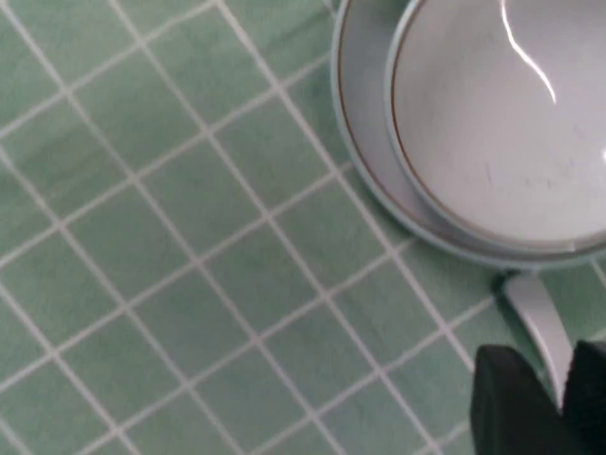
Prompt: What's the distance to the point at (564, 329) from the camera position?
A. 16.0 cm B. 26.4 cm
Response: B.

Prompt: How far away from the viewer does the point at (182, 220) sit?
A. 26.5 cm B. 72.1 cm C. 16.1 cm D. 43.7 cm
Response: A.

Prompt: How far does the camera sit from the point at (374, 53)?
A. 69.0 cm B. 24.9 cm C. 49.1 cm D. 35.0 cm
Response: B.

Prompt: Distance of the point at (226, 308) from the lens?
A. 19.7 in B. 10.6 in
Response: B.

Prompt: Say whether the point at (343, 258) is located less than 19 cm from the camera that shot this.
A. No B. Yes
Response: A.

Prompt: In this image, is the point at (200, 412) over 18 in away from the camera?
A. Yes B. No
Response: B.

